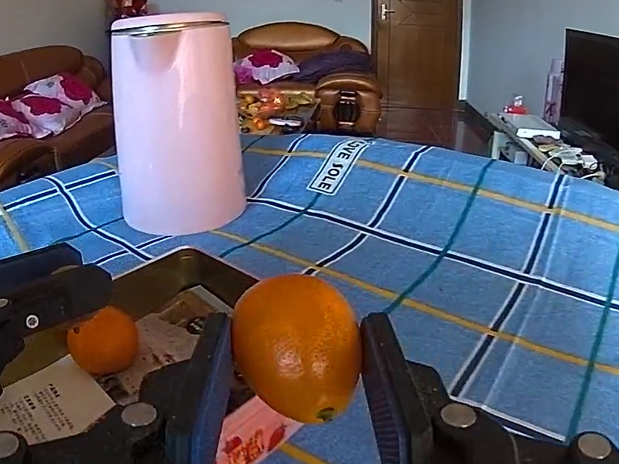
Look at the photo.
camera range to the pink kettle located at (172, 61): 396 mm
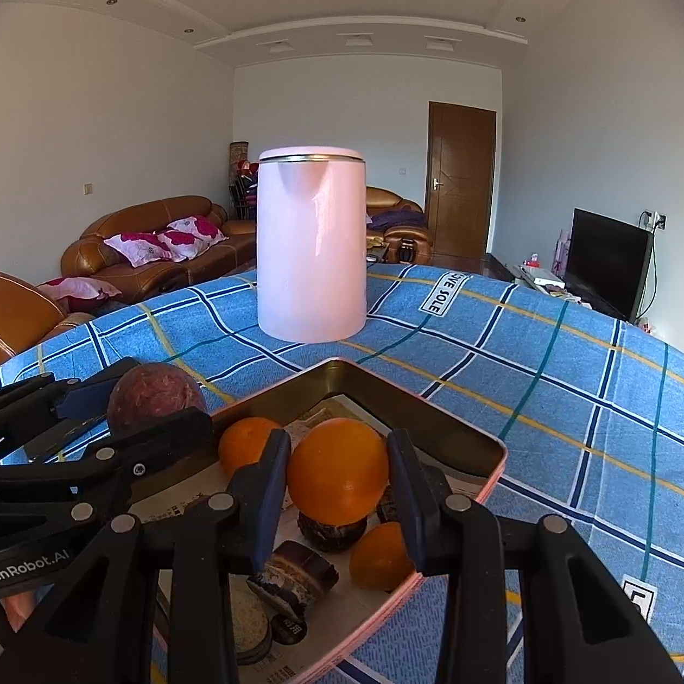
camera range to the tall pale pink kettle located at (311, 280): 349 mm
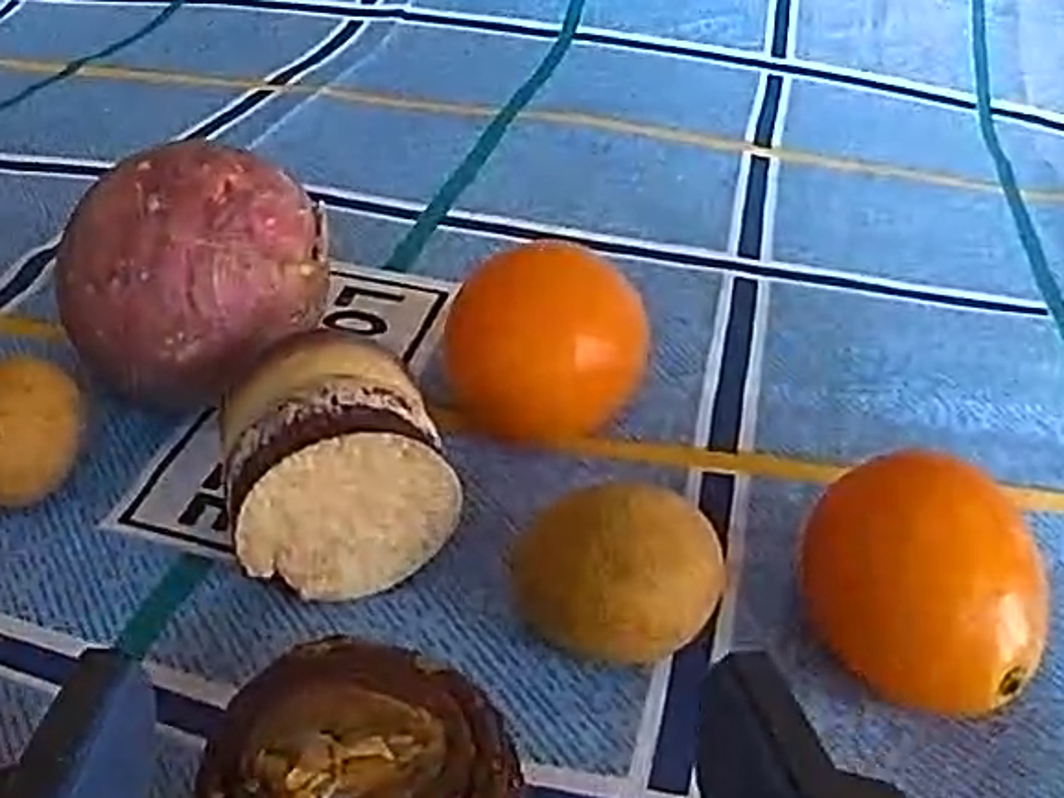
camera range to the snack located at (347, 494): 156 mm
